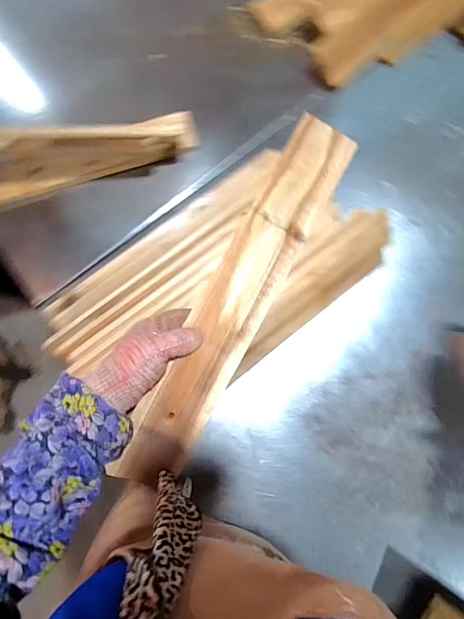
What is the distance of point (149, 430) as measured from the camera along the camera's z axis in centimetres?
40.1

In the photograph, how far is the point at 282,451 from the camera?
1.863 ft

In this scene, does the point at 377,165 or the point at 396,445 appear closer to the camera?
the point at 396,445

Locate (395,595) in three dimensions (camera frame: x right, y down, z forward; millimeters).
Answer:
(236, 412, 522)

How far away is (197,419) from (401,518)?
0.372 meters

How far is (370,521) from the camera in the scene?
541mm

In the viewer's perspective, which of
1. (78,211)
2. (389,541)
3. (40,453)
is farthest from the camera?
(78,211)

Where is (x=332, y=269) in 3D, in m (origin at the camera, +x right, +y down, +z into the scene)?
(0.156, -0.063, 0.564)

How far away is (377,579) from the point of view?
522 millimetres

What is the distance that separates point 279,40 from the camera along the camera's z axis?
27.92 inches

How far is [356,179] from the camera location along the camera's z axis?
2.267 feet

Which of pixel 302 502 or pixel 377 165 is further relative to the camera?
pixel 377 165

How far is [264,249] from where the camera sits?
436mm

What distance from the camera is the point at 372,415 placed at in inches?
22.60

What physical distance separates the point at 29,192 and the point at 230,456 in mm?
573

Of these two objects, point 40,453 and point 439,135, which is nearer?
point 40,453

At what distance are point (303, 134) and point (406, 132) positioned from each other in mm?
342

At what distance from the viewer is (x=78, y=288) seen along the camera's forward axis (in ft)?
1.958

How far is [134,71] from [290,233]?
0.672 meters

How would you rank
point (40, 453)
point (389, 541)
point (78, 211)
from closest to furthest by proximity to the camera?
1. point (40, 453)
2. point (389, 541)
3. point (78, 211)

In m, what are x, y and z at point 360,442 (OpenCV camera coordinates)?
(0.199, 0.206, 0.562)

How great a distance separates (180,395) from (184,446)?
0.184 feet

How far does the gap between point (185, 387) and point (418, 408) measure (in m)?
0.388
